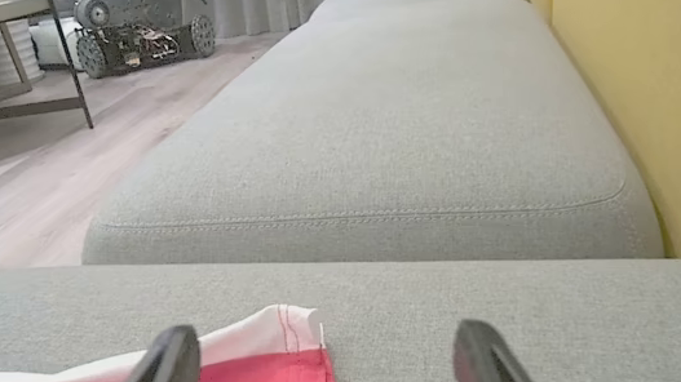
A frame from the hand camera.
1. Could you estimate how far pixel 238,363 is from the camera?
0.27 meters
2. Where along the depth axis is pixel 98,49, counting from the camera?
3.25 meters
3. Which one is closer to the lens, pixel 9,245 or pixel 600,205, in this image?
pixel 600,205
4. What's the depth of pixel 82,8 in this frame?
3.28 meters
